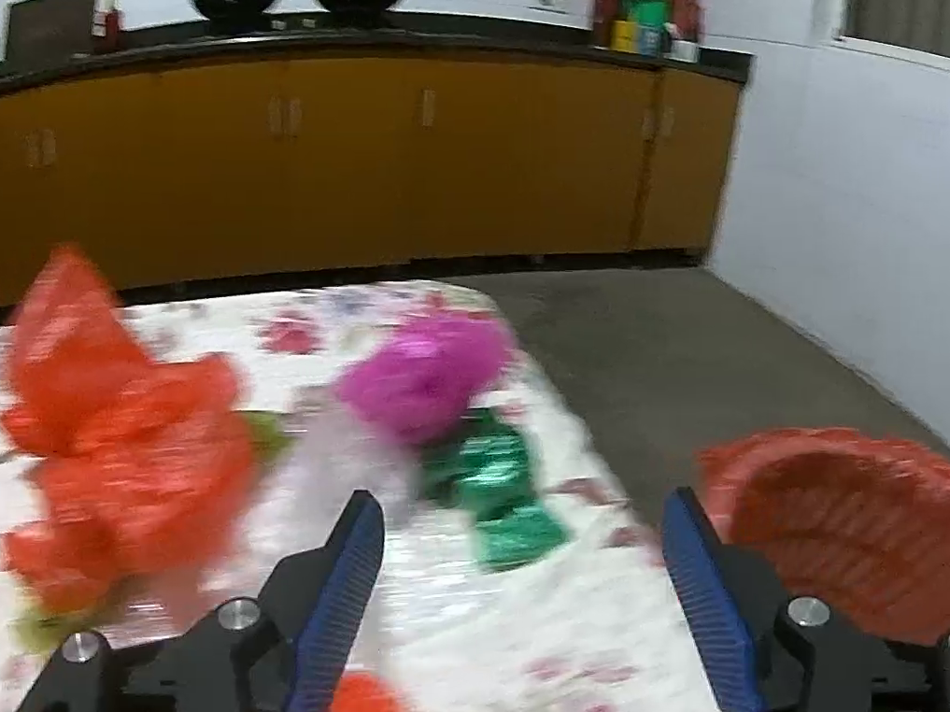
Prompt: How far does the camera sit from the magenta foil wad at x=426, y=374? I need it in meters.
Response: Depth: 0.271 m.

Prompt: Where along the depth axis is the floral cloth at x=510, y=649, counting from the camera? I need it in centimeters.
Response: Roughly 22.0 cm.

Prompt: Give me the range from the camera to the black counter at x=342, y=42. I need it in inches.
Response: The depth is 52.6 in.

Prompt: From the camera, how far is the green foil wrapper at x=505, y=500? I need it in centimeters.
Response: That's 27.4 cm.

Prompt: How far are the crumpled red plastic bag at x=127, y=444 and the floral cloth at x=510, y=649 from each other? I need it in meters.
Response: That's roughly 0.187 m.

